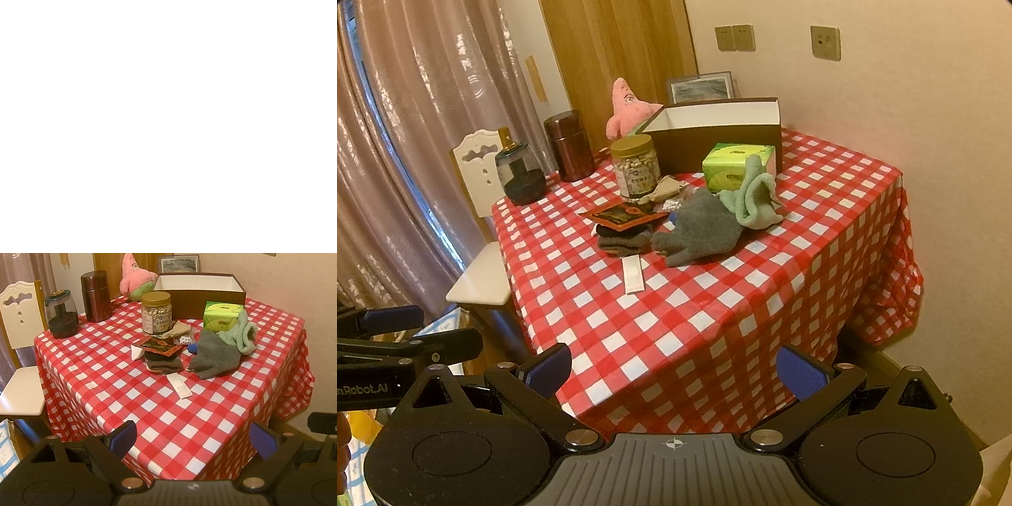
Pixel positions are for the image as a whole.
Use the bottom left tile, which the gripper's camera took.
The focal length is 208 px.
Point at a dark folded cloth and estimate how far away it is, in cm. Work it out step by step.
Position in the image: (163, 364)
Edge pixels: (145, 362), (182, 364)
Span in pixels = √((182 - 145)² + (364 - 362)²) = 37 px
True span ≈ 9.4 cm
Depth = focal length × true span / span in pixels = 208 × 9.4 / 37 = 52.8 cm
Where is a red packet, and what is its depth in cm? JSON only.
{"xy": [160, 346], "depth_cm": 55.4}
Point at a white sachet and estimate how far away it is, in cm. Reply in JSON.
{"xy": [179, 385], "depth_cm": 50.3}
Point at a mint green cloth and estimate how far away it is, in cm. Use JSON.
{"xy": [240, 333], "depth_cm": 55.6}
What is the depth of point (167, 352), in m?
0.531
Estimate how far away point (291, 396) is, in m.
1.081
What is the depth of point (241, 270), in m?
0.902
